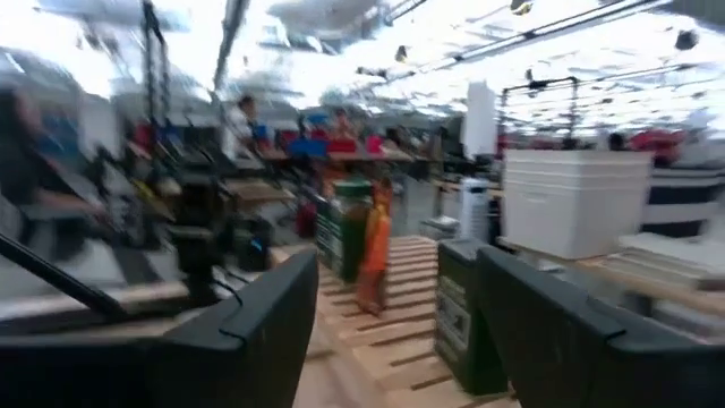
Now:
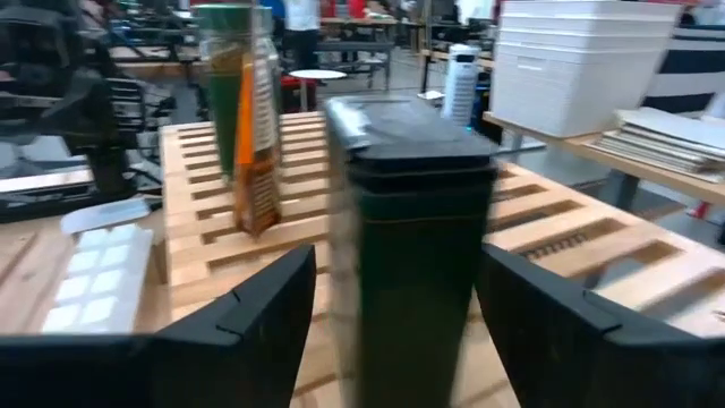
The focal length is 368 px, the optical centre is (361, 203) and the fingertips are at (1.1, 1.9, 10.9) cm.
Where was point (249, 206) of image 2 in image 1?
[376, 298]
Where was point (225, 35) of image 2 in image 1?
[351, 199]
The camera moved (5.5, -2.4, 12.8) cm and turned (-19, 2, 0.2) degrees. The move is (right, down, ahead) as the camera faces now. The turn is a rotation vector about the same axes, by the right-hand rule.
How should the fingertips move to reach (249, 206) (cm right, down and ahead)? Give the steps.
In image 1: (376, 298)
Lens distortion: small
Corrected for the turn = (376, 298) rotated by (19, -2, -0.2) degrees = (363, 174)
Disparity in x = 363 - 249 = 114 px
Pixels from centre = 363 - 361 = 2 px
Depth = (focal length · move right - pixels from centre · move ahead) / disparity = (368 · 5.5 - 2 · 12.8) / 114 = (2024 - 25.6) / 114 = 1998.4 / 114 = 17.5 cm
Right of the camera = (x - centre x) · depth / focal length = (249 - 361) · 17.5 / 368 = -5.3 cm
Down from the camera = (y - centre y) · depth / focal length = (206 - 203) · 17.5 / 368 = 0.1 cm
From the fingertips = (right, down, depth) - fingertips = (-5.3, 0.1, 17.5) - (1.1, 1.9, 10.9) = (-6.4, -1.8, 6.6) cm
Between the fingers? no
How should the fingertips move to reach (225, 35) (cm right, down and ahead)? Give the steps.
In image 1: (351, 199)
Lens distortion: small
Corrected for the turn = (351, 199) rotated by (19, -2, -0.2) degrees = (337, 72)
Disparity in x = 337 - 225 = 112 px
Pixels from centre = 337 - 361 = -24 px
Depth = (focal length · move right - pixels from centre · move ahead) / disparity = (368 · 5.5 - (-24) · 12.8) / 112 = (2024 - (-307.2)) / 112 = 2331.2 / 112 = 20.8 cm
Right of the camera = (x - centre x) · depth / focal length = (225 - 361) · 20.8 / 368 = -7.7 cm
Down from the camera = (y - centre y) · depth / focal length = (35 - 203) · 20.8 / 368 = -9.5 cm
From the fingertips = (right, down, depth) - fingertips = (-7.7, -9.5, 20.8) - (1.1, 1.9, 10.9) = (-8.8, -11.4, 9.9) cm
Between the fingers? no
